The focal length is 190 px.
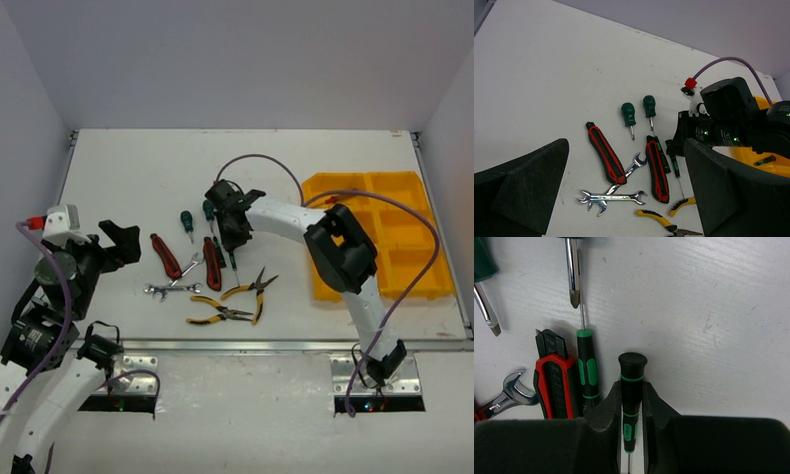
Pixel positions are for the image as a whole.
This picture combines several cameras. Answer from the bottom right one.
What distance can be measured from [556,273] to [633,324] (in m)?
0.057

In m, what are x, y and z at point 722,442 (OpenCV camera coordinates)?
(0.014, 0.014, 0.031)

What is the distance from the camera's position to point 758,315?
0.120 meters

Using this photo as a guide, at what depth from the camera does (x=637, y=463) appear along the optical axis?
0.192 metres

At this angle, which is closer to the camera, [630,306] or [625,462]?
[630,306]

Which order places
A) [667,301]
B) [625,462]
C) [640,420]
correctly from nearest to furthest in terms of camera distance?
1. [667,301]
2. [640,420]
3. [625,462]

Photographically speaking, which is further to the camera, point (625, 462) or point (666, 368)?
point (625, 462)

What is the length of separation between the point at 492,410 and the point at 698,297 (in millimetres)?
196

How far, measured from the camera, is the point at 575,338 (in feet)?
0.453

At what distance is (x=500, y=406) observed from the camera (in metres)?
0.172

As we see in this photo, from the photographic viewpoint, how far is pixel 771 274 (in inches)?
4.30

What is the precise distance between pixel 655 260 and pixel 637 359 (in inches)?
2.40

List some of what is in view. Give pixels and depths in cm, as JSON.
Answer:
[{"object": "table", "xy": [711, 335], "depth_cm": 12.8}]

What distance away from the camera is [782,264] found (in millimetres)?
107

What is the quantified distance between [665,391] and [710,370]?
0.121 feet

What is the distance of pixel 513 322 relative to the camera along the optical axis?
0.449ft

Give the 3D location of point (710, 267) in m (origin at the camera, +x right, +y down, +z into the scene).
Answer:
(0.043, -0.051, 0.111)

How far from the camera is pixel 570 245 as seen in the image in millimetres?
107
